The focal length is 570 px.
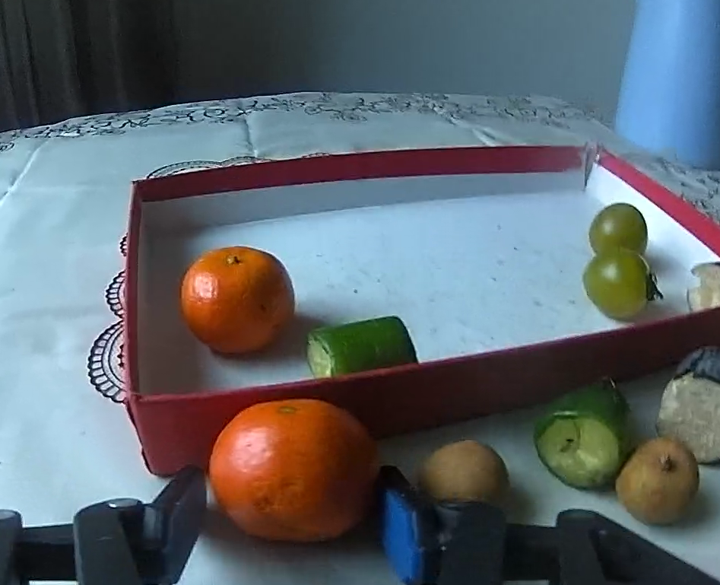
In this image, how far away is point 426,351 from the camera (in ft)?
0.753

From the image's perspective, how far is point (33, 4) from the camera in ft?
2.443

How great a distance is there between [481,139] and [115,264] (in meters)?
0.355

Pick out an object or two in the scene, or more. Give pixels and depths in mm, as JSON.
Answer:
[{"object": "red box", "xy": [460, 383], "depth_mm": 179}]

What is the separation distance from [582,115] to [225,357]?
0.600 meters

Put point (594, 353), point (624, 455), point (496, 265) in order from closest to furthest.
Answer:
point (624, 455)
point (594, 353)
point (496, 265)

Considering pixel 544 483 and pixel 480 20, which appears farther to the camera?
pixel 480 20

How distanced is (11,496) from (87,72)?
1.118m

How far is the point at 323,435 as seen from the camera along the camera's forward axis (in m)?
0.136

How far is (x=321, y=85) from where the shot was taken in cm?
123.1

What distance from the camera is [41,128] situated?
1.808ft

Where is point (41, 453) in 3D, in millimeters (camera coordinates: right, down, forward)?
(-110, 55, 169)

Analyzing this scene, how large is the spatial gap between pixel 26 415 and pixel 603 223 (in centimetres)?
29.8

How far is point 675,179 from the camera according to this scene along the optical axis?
1.571 ft

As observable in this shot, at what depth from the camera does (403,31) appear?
115.1 cm

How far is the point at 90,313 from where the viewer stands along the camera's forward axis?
0.245m

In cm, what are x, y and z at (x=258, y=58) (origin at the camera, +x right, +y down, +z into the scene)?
(-22.1, -54.2, 121.4)

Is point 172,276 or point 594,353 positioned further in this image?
point 172,276
